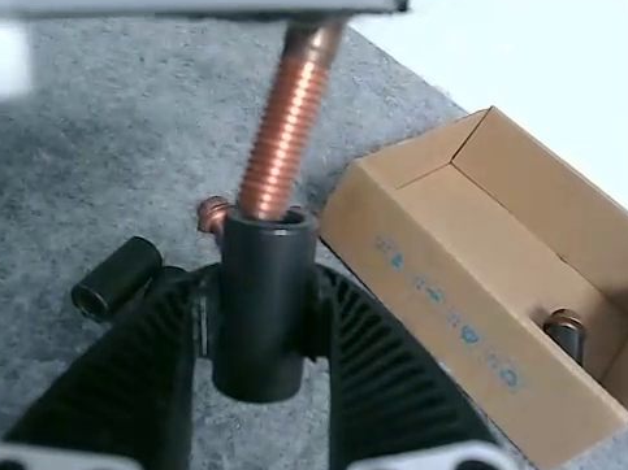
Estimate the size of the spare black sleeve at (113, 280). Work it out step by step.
Actual size ≈ 3.8 cm
Opposite edges: (82, 312), (151, 243)
Size in the image = √((151 − 82)² + (312 − 243)²) = 98 px
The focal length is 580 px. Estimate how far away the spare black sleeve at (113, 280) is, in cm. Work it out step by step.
Depth = focal length × actual size ÷ size in the image = 580 × 3.8 ÷ 98 = 22.5 cm
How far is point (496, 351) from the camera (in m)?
0.245
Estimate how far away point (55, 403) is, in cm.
8.2
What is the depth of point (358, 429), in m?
0.083
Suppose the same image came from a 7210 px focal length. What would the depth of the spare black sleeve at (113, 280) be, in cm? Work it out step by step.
Depth = focal length × actual size ÷ size in the image = 7210 × 3.8 ÷ 98 = 279.6 cm
